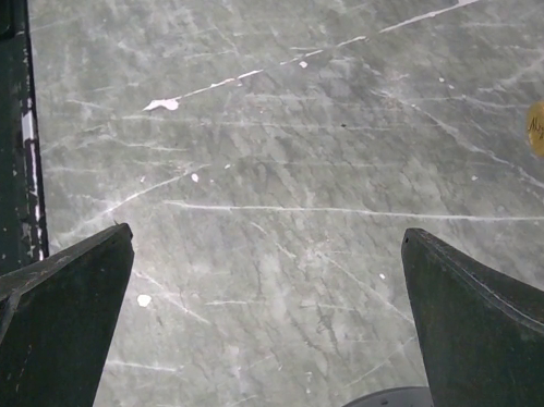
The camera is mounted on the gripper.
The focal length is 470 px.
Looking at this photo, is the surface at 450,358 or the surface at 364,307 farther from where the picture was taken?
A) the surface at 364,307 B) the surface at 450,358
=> A) the surface at 364,307
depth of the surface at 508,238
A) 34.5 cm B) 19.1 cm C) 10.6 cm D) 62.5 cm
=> A) 34.5 cm
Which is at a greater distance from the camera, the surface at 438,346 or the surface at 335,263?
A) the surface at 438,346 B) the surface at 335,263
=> B) the surface at 335,263
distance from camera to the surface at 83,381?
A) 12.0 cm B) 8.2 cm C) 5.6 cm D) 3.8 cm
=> A) 12.0 cm
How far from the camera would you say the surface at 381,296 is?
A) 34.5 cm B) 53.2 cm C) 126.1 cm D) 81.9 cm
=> A) 34.5 cm
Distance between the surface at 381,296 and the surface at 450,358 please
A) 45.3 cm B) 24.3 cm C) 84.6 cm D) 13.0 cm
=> B) 24.3 cm
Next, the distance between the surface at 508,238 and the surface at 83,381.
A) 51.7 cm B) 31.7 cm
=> B) 31.7 cm
